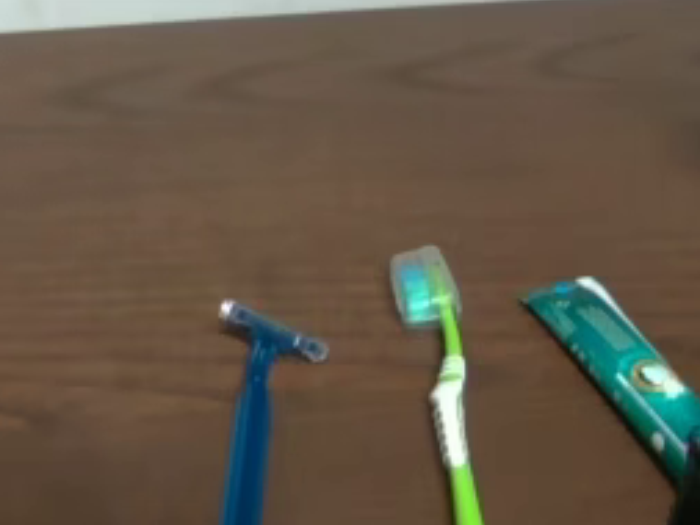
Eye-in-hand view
- Work out how far point (40, 56) is from the camera's viewpoint. Use inches. Use a full sentence.
- In this image, the depth of point (40, 56) is roughly 21.5 inches.
- From this vantage point, how far off is point (568, 385) (inches)? Use a full sentence.
- The estimated depth of point (568, 385) from the camera is 13.8 inches.
- So how far away from us is point (449, 92) in this picture (inches)? Use a full sentence.
- Point (449, 92) is at a depth of 20.9 inches.
